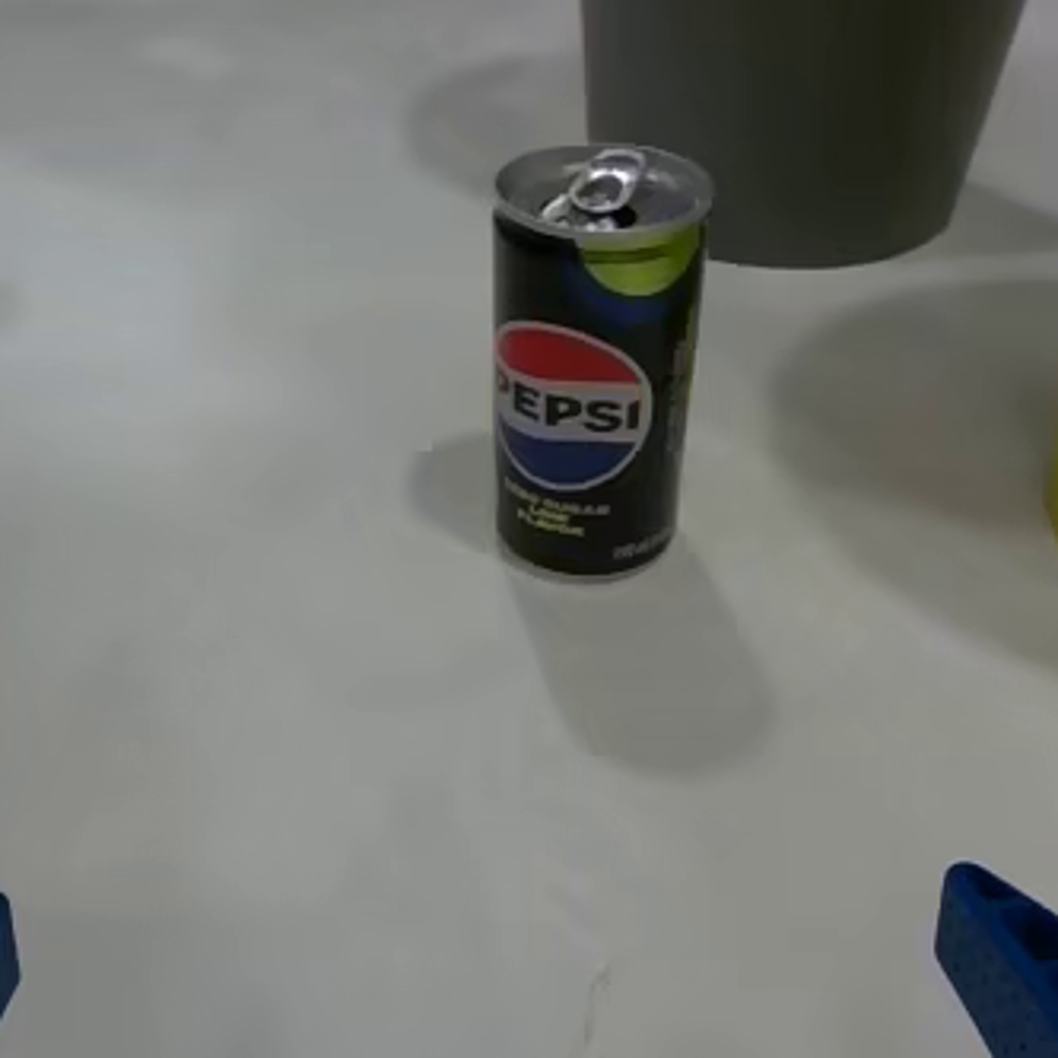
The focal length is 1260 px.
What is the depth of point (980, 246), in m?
0.499
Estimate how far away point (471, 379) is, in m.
0.425
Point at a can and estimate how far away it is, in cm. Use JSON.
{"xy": [595, 287], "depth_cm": 28.3}
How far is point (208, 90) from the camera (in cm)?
64.4
